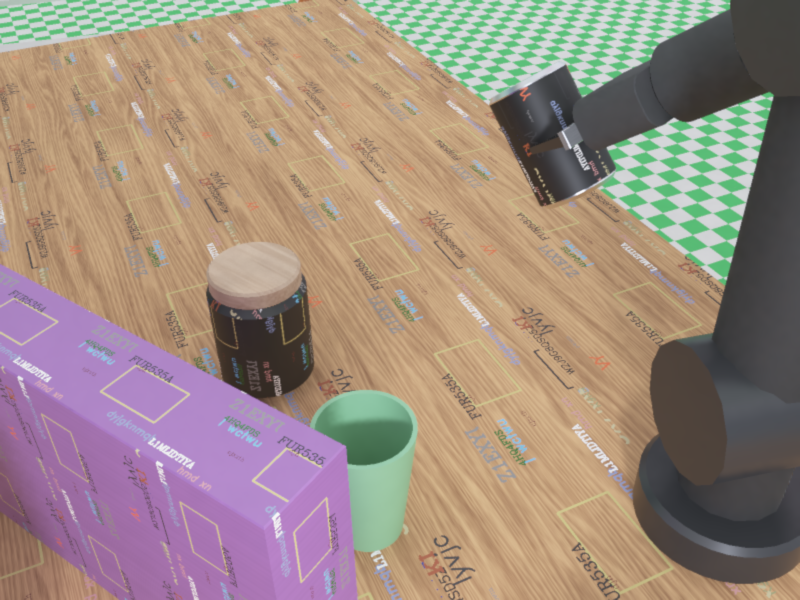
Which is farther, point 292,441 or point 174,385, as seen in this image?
point 174,385

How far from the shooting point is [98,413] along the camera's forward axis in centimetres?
40.6

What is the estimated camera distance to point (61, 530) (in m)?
0.523

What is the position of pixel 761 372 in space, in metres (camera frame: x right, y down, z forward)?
(0.195, 0.039, 0.459)

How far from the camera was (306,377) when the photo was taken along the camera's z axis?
0.674 meters

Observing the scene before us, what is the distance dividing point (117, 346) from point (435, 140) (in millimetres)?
629

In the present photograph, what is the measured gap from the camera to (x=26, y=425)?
458 millimetres

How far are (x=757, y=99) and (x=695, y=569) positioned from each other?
242.9 cm

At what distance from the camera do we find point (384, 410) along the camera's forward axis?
0.544 metres

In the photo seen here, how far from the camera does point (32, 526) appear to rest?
55.6 centimetres

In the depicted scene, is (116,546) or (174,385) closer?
(174,385)

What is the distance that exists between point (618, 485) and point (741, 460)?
0.455 ft

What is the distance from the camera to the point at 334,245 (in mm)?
835

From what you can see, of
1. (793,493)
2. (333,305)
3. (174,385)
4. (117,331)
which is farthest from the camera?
(333,305)

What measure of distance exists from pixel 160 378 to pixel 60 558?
0.686 feet

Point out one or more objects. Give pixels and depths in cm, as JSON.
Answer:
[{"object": "cup", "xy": [371, 442], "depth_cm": 56.1}]

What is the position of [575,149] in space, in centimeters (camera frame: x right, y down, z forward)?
(14.8, -12.7, 71.9)

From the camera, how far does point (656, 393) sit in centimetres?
53.3
